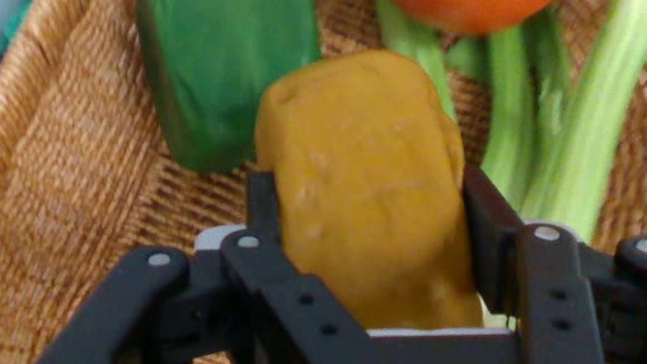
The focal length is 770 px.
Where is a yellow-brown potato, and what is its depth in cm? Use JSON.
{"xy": [360, 145], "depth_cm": 18.0}
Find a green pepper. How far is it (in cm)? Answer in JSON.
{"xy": [228, 18], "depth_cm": 27.1}
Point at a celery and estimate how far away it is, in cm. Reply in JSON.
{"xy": [575, 168], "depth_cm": 26.7}
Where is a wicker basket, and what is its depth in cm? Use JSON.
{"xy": [60, 180], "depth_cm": 29.4}
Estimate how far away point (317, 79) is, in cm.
19.4
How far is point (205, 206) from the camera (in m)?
0.312
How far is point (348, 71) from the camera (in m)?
0.194
